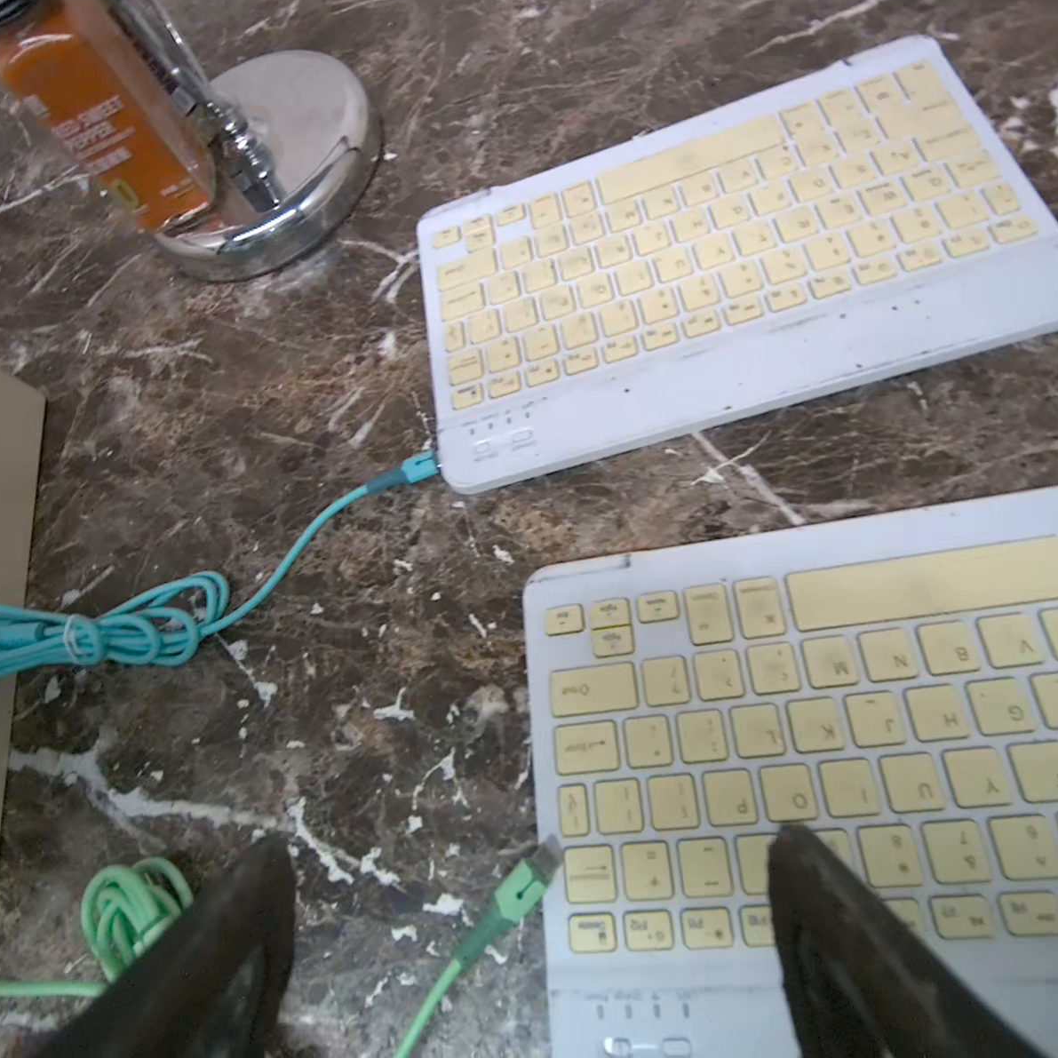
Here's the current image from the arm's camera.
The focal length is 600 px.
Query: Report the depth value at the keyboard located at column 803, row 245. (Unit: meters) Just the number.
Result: 0.241
